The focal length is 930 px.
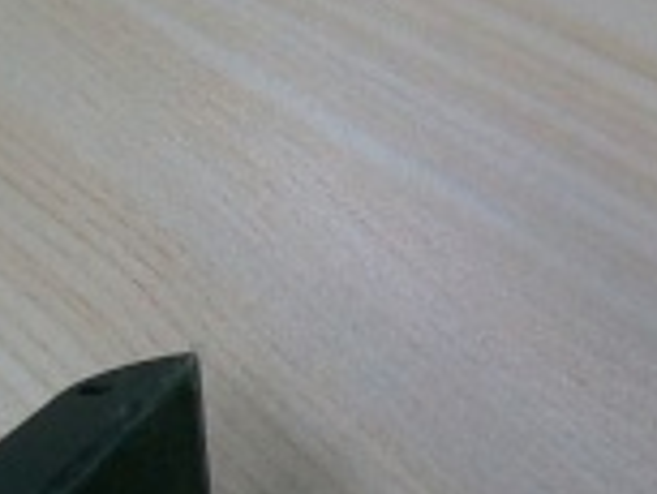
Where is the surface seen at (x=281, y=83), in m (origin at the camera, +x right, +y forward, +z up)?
(-0.006, 0.138, 0.023)

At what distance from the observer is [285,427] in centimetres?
10.9

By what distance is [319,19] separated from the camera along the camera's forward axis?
14.4cm

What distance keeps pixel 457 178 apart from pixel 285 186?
0.075 feet

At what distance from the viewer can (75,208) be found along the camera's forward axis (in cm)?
13.2

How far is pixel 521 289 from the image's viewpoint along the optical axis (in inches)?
4.45

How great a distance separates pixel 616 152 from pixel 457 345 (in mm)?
36

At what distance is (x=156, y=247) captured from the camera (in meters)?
0.126

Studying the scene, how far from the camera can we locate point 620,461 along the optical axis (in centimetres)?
9.9

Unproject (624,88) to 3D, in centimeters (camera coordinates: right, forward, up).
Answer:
(4.1, 12.8, 2.2)

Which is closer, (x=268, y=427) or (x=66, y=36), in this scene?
(x=268, y=427)

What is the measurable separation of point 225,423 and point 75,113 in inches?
2.14

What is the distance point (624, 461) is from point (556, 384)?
0.040 ft

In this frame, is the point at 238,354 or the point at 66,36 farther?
the point at 66,36

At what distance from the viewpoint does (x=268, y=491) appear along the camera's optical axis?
4.14 inches

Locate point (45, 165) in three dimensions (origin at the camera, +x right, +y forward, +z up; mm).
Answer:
(-37, 137, 11)

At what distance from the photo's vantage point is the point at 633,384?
10.3 cm

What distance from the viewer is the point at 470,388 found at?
0.352 ft

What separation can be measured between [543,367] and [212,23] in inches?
2.92

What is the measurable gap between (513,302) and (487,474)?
0.022 meters
